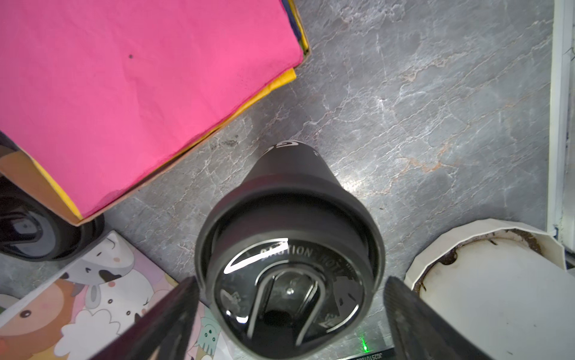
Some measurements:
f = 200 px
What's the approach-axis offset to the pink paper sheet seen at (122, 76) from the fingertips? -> 67 millimeters.
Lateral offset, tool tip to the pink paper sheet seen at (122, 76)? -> 99 millimeters left.
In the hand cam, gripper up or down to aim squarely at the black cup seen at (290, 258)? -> Up.
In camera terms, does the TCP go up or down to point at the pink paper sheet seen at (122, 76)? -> Up.
